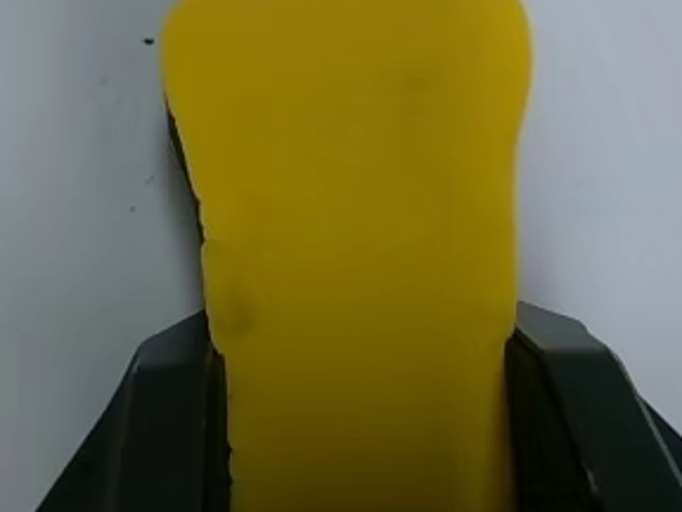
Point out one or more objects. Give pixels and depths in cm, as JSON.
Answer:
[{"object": "eraser", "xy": [356, 356], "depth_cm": 8.3}]

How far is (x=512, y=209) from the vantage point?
0.087 metres

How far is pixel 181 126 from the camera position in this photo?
85 millimetres

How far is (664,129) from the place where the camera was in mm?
109

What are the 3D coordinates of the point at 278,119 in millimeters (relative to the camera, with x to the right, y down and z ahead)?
(-6, -12, 86)

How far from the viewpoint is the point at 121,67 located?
10.1cm

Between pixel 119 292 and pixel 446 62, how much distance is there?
4.3cm

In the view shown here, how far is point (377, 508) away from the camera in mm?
81

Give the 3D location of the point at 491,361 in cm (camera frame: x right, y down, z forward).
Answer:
(1.3, 0.9, 8.4)

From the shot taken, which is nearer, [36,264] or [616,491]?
[616,491]

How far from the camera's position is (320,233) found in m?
0.084

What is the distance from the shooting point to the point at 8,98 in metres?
0.100

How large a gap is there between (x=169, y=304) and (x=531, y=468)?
0.044 m

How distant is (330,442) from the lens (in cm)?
8.2

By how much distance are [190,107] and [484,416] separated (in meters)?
0.038

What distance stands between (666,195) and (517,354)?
37 millimetres
